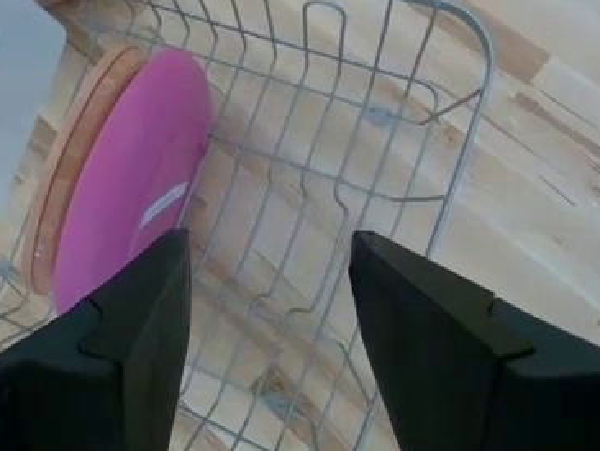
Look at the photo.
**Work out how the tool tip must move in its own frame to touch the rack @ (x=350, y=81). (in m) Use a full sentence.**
It's 0.091 metres right, 0.033 metres down and 0.340 metres forward in the gripper's frame.

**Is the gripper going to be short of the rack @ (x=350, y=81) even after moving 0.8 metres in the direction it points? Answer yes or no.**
no

